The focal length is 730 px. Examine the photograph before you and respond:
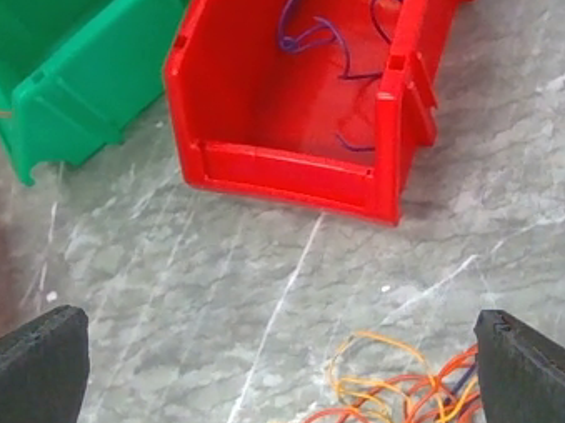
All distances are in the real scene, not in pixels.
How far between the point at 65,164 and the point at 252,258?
15.2 centimetres

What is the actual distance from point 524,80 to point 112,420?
283 millimetres

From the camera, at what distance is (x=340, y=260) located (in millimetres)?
374

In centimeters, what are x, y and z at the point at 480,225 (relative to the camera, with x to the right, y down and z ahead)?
(9.8, 0.7, 35.4)

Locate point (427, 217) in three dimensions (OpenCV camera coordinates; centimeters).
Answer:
(7.4, 0.3, 36.5)

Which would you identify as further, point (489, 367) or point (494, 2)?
point (494, 2)

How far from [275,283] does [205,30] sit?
0.441ft

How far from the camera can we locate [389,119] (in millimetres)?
311

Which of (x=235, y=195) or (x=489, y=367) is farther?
(x=235, y=195)

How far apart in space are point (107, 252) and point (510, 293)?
0.231m

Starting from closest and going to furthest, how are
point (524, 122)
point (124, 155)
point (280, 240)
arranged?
1. point (524, 122)
2. point (280, 240)
3. point (124, 155)

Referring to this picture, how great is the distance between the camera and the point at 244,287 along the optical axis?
1.276 ft

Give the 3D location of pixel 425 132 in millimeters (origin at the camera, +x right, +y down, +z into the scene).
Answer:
(71, -39, 357)

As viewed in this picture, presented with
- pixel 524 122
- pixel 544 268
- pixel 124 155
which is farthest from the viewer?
pixel 124 155

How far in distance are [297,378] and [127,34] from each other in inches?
8.00

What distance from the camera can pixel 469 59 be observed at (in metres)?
0.389

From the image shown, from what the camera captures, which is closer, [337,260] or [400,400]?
[400,400]

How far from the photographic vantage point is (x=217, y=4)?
372 mm

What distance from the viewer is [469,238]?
35.4 centimetres

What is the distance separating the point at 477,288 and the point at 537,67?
0.122 m

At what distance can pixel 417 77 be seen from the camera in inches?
12.72

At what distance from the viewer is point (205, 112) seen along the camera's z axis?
37.7 centimetres

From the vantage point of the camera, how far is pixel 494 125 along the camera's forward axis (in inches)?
14.57
